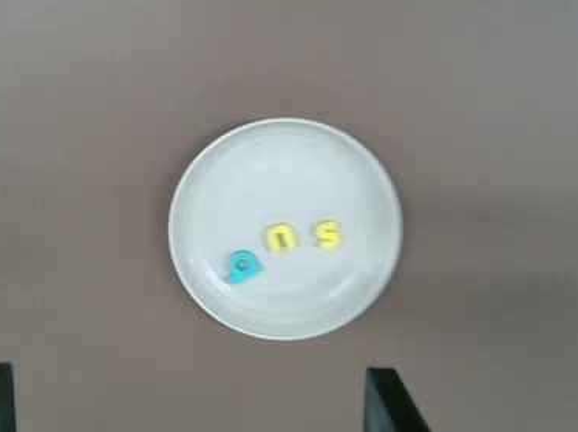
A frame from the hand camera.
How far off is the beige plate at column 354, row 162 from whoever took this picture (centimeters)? 52.1 cm or so.
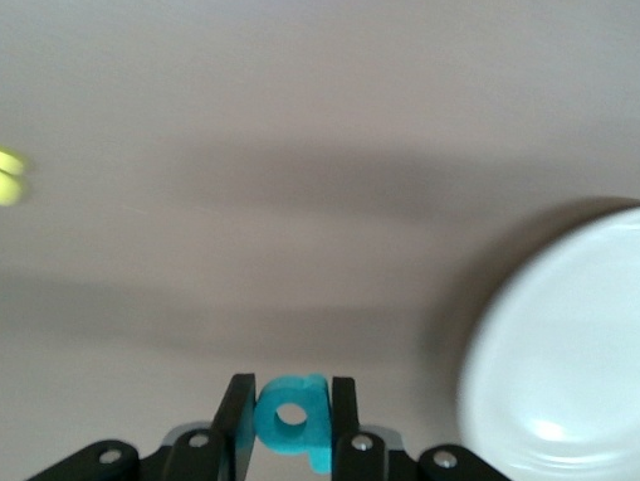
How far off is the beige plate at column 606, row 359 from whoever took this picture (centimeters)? 28.5 cm or so.
